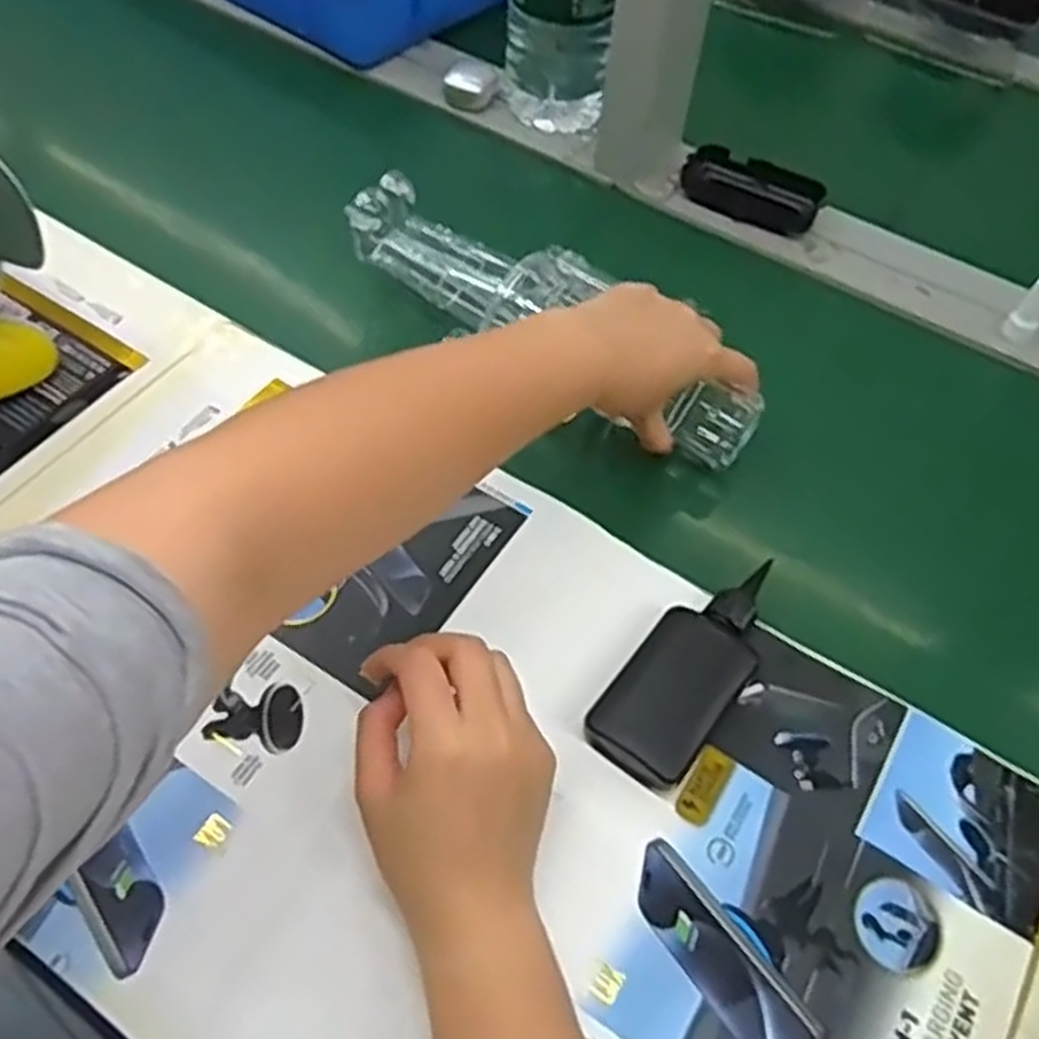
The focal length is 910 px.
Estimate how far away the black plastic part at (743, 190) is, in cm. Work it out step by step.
Edge pixels: (681, 167), (817, 212)
Actual size ≈ 11.5 cm
Apparent size = √((817 - 681)² + (212 - 167)²) = 143 px
Distance = focal length × actual size / apparent size = 910 × 11.5 / 143 = 73.2 cm
